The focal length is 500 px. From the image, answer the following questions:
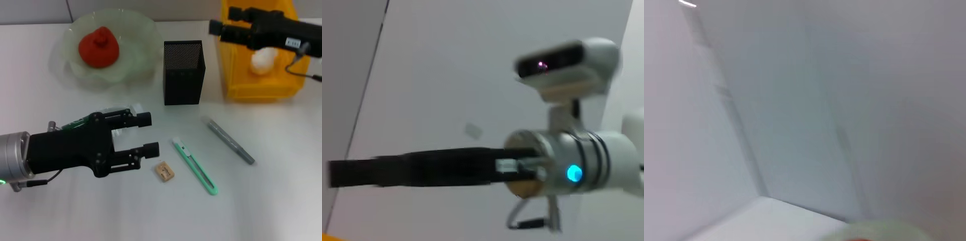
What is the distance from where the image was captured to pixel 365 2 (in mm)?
841

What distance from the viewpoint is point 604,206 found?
2.550 m

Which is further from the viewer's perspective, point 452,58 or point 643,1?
point 643,1

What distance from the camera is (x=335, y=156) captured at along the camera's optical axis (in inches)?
33.50

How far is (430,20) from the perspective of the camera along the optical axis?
0.891 metres

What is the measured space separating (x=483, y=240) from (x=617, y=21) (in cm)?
42.5

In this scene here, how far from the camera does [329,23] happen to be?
75.2 centimetres

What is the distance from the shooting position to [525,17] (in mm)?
861

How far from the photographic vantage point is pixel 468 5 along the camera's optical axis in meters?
0.882

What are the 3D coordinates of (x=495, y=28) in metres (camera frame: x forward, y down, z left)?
(0.869, -0.158, -0.022)

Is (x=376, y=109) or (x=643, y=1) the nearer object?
(x=376, y=109)

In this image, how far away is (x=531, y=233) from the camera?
0.814 m

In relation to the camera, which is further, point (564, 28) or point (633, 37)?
point (633, 37)

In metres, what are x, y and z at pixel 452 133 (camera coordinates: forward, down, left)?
(0.858, 0.023, 0.051)

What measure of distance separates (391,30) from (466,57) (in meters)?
0.143

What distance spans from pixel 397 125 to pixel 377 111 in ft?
0.147

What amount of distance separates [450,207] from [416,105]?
18.5 centimetres

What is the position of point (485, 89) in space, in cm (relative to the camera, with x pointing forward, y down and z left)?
(85.8, -5.2, -0.4)

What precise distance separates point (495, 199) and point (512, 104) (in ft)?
0.531

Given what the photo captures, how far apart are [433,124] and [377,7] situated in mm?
222

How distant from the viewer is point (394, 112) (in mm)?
881
